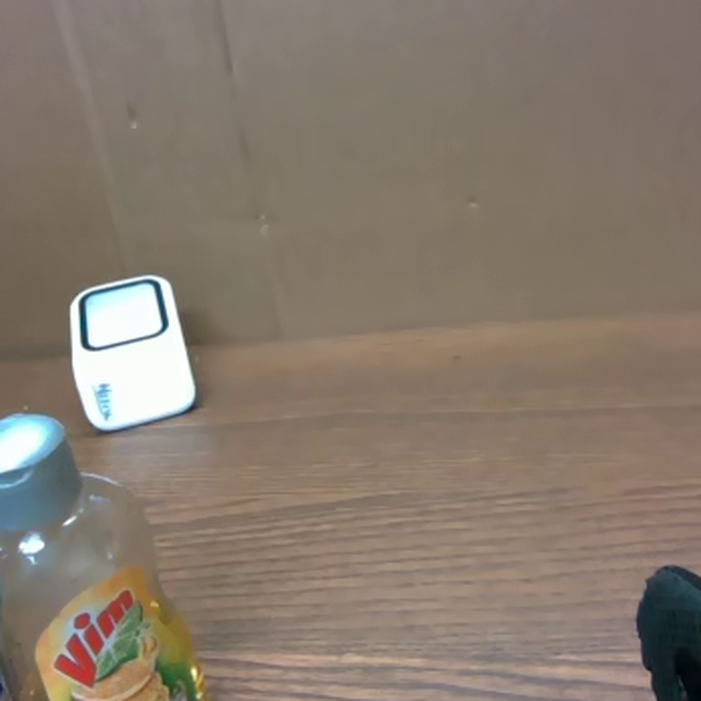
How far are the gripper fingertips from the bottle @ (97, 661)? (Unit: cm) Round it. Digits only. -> 16
